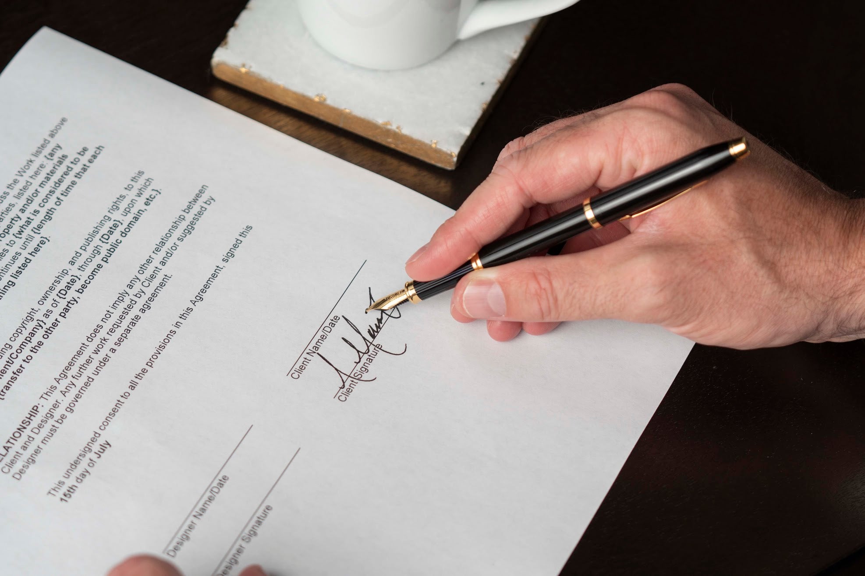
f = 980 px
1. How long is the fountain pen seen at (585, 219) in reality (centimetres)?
12.7
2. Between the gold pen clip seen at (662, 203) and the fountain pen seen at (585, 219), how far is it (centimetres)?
2.5
